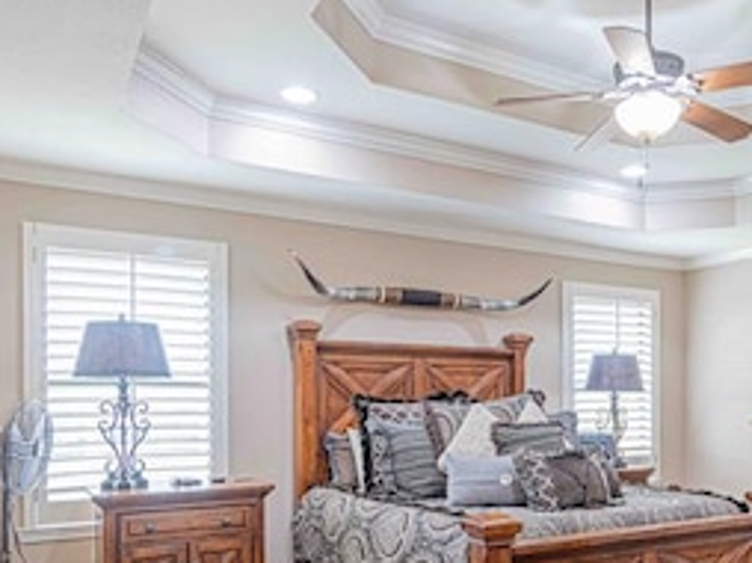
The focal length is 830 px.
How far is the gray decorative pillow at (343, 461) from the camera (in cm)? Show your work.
Edges: (341, 430), (346, 491)
True span ≈ 35.7 cm
Apparent span = √((346 − 341)² + (491 − 430)²) = 61 px
Depth = focal length × true span ÷ apparent span = 830 × 35.7 ÷ 61 = 485.8 cm
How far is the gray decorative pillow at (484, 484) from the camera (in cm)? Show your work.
Edges: (445, 496), (524, 496)
True span ≈ 38.2 cm
Apparent span = 524 − 445 = 79 px
Depth = focal length × true span ÷ apparent span = 830 × 38.2 ÷ 79 = 401.3 cm
